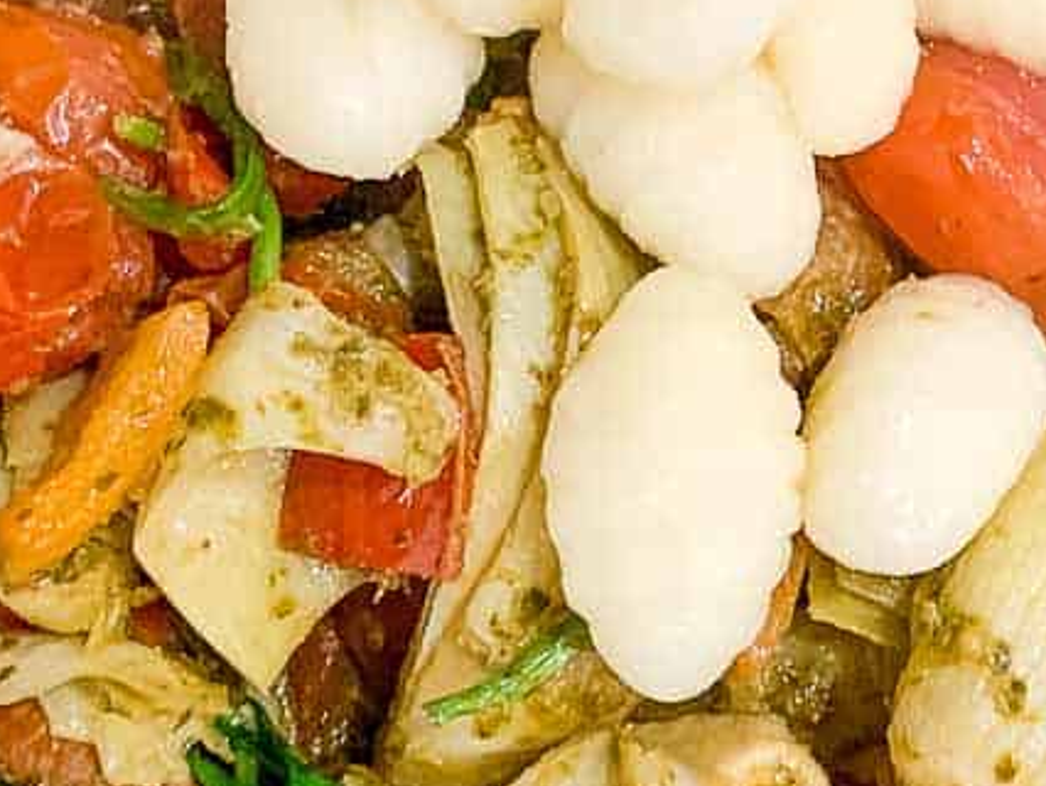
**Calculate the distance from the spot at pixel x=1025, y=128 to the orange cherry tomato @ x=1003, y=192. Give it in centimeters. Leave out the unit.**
0.5

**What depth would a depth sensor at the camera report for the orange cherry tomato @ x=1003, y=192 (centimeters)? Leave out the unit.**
31.9

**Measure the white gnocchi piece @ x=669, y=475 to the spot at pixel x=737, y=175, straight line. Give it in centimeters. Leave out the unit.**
2.3

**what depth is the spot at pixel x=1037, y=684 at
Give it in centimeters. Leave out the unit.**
30.9

